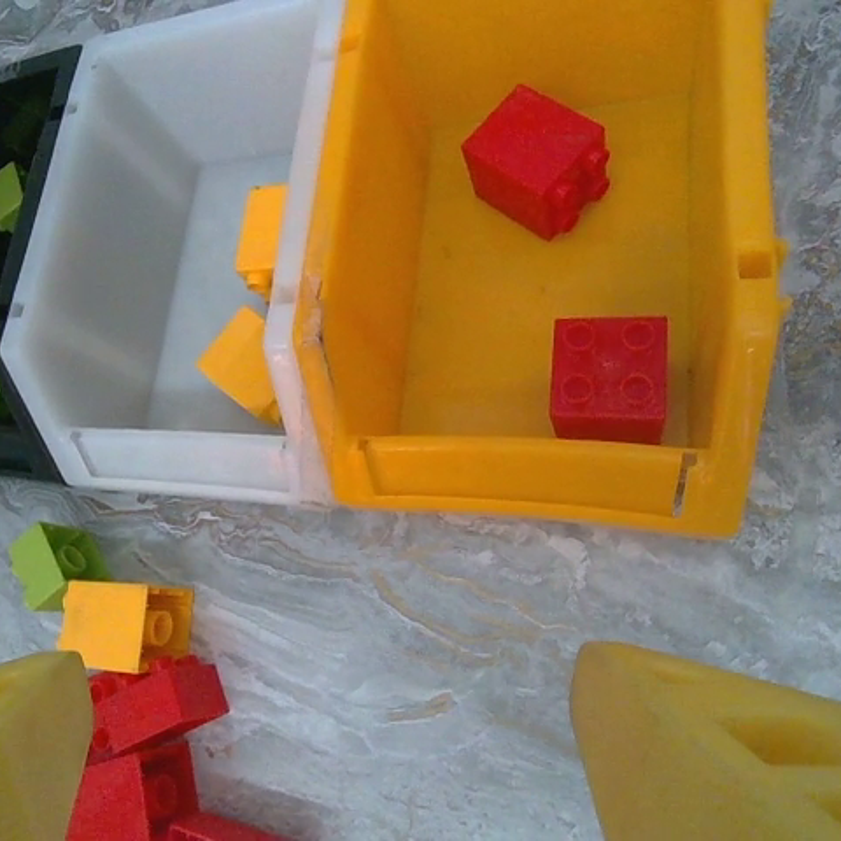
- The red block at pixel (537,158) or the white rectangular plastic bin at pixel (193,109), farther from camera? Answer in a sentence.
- Between the red block at pixel (537,158) and the white rectangular plastic bin at pixel (193,109), the one lying at greater depth is the white rectangular plastic bin.
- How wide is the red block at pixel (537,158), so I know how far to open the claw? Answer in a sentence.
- A grasp on the red block at pixel (537,158) requires a jaw opening of about 0.051 m.
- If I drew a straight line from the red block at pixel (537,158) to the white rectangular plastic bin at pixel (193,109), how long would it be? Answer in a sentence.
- Between the red block at pixel (537,158) and the white rectangular plastic bin at pixel (193,109), the distance is 0.153 m.
